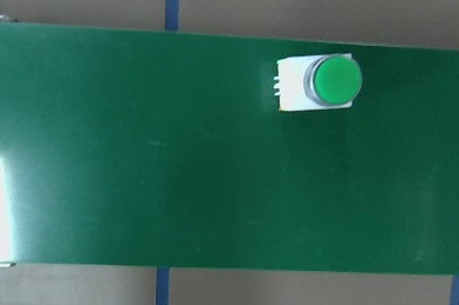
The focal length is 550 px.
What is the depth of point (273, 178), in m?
0.361
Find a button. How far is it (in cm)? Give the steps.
Pixel: (317, 84)
Opposite edges: (337, 54), (337, 105)
Size in pixels = 105 - 54 = 51 px
Actual size ~ 2.9 cm
Depth = focal length * actual size / size in pixels = 550 * 2.9 / 51 = 31.3 cm
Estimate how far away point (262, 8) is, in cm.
41.0
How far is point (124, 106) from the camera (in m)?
0.349
